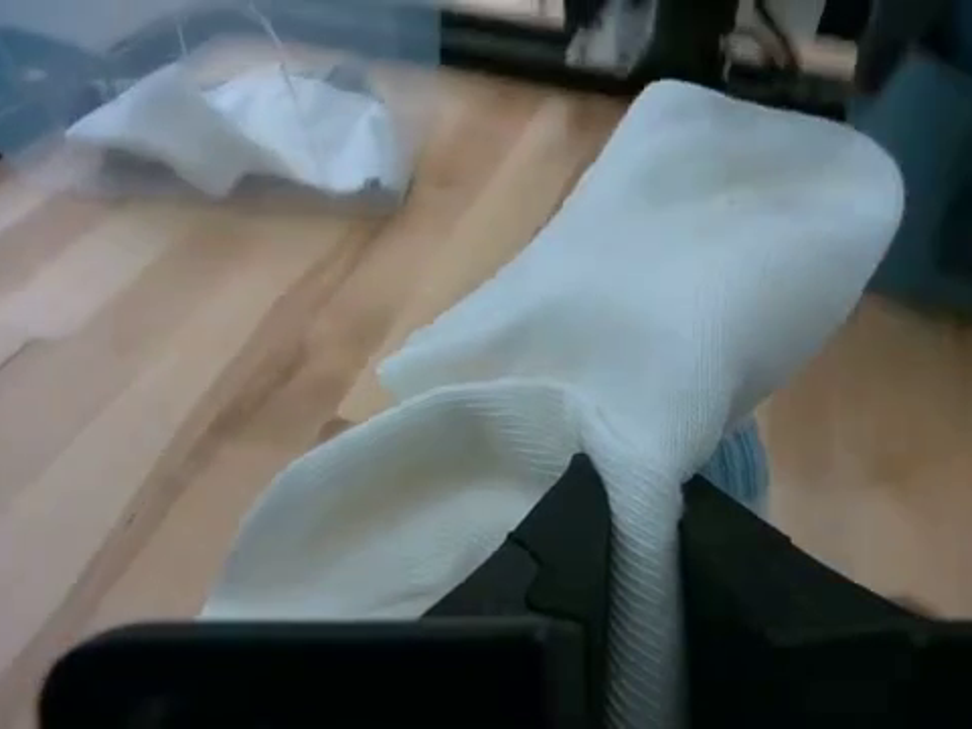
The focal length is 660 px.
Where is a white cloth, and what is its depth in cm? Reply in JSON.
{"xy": [276, 124], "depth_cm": 32.9}
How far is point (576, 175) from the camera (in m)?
0.408
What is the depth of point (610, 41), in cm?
46.6
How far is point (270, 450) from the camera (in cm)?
25.8
